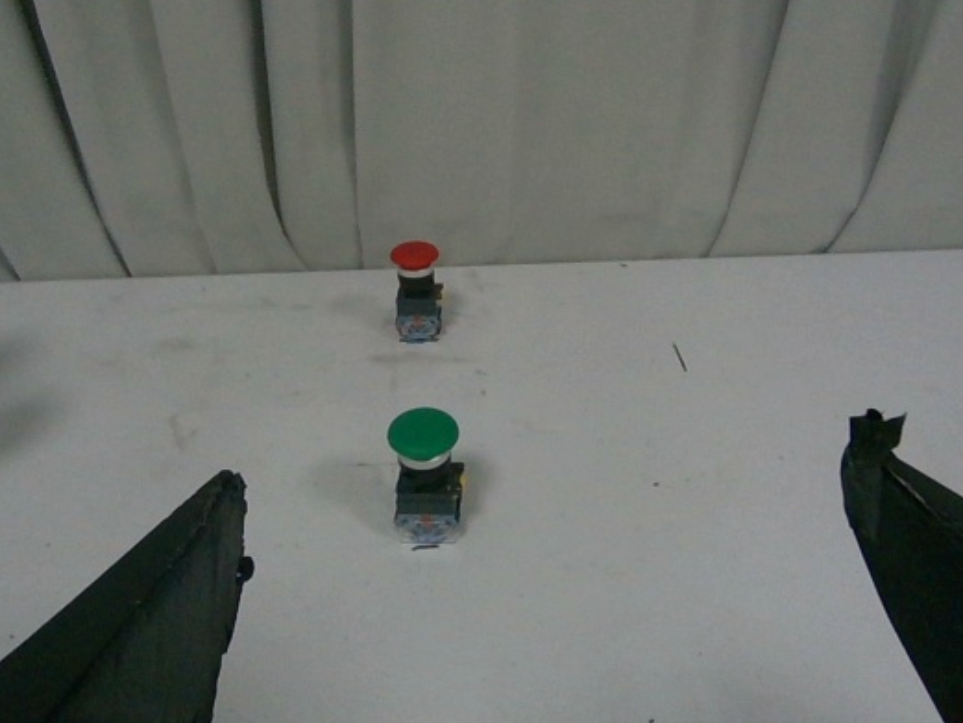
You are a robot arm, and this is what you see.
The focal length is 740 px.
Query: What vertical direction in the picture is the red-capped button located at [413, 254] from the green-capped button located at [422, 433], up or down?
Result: up
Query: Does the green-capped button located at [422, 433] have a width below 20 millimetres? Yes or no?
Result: No
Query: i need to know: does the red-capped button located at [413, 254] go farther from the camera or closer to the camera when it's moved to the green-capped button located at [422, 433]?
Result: closer
